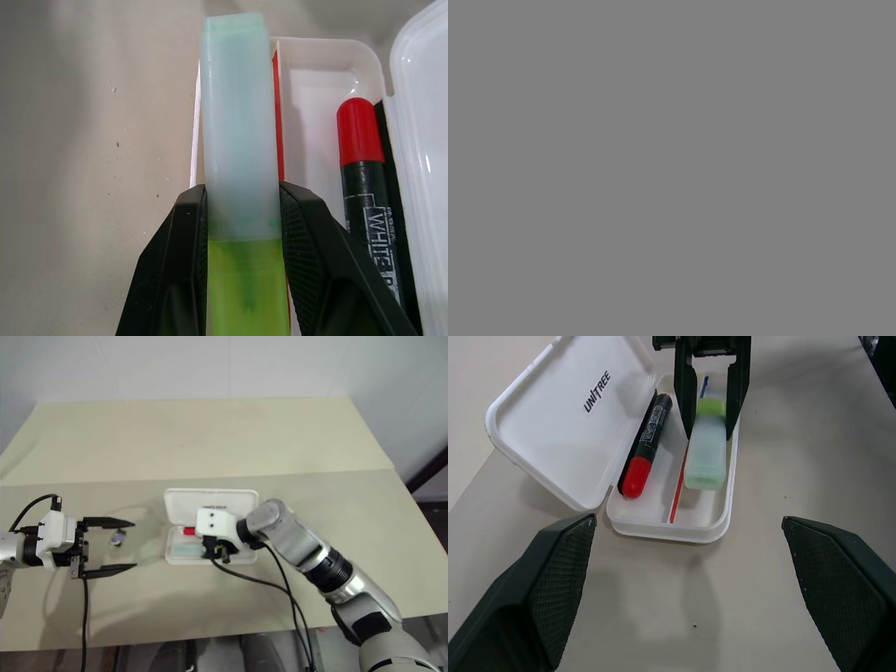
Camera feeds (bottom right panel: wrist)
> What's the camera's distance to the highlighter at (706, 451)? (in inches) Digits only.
7.4
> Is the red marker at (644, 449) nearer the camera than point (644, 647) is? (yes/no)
No.
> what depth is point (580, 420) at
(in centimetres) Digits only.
21.9
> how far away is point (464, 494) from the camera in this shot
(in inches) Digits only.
11.0
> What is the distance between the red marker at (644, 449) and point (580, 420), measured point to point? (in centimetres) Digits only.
5.6
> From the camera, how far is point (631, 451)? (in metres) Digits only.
0.247
